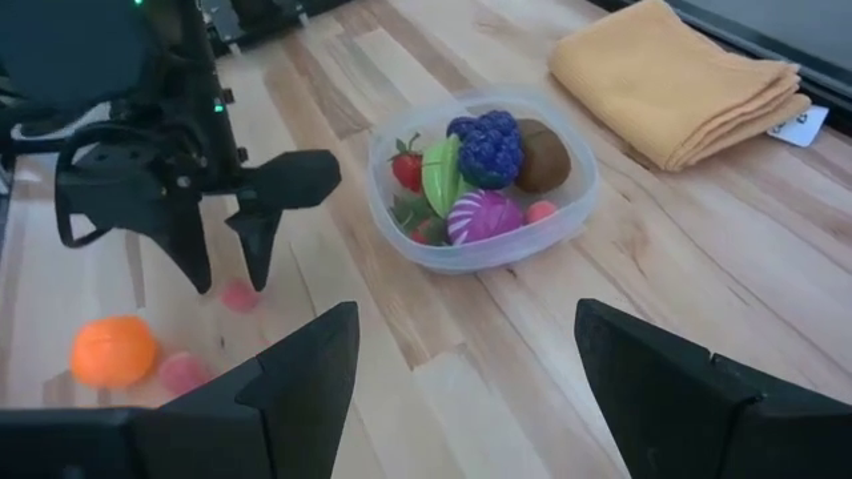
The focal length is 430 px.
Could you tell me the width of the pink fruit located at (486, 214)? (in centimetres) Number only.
3.5
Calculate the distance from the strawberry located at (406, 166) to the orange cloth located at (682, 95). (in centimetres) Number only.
24.7
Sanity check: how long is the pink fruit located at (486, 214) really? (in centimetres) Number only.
5.1
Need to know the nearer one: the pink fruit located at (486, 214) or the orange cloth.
pink fruit
